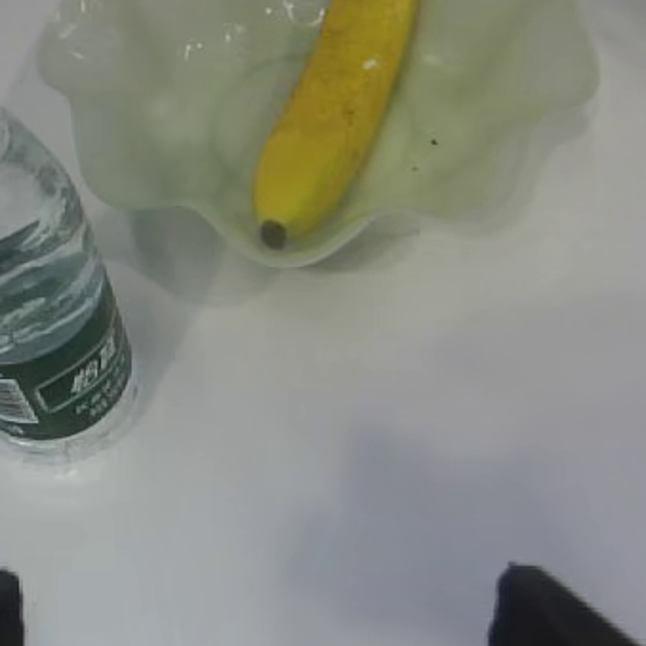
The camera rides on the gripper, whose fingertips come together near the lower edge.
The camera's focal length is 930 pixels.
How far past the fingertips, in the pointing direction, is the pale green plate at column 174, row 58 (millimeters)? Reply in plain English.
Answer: Depth-wise, along the approach, the pale green plate at column 174, row 58 lies in front of the fingers by 351 millimeters.
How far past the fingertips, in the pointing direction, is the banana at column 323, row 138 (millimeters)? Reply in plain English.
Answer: Depth-wise, along the approach, the banana at column 323, row 138 lies in front of the fingers by 277 millimeters.
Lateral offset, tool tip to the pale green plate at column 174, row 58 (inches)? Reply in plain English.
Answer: The lateral offset of the pale green plate at column 174, row 58 from the gripper fingertips is 1.3 inches to the left.
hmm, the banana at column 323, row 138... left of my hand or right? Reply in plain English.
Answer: In this image, the banana at column 323, row 138 sits on the gripper's right.
